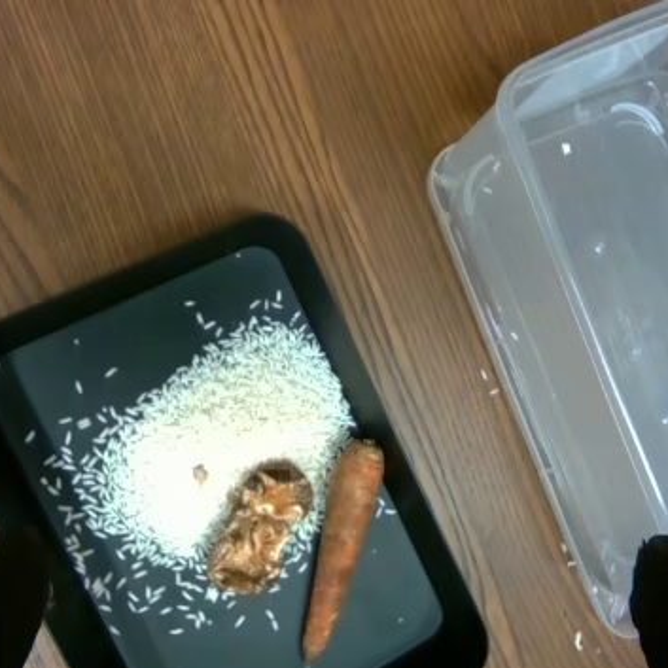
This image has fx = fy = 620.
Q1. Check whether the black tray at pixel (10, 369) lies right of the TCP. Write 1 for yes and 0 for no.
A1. 0

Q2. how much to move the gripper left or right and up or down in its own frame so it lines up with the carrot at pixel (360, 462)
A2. Aligning the claw with the carrot at pixel (360, 462) in the gripper frame takes 0.9 cm to the right and 12.8 cm down.

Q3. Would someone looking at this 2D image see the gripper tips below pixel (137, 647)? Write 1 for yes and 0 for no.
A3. 0.

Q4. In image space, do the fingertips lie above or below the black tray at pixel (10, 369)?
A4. The fingertips appear below the black tray at pixel (10, 369) in the shot.

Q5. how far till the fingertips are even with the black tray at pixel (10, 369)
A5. Looking down the gripper's axis, the fingertips are behind the black tray at pixel (10, 369) by 20.2 cm.

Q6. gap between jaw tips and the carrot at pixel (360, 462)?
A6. The gap from the gripper tips to the carrot at pixel (360, 462) is around 23.3 cm.

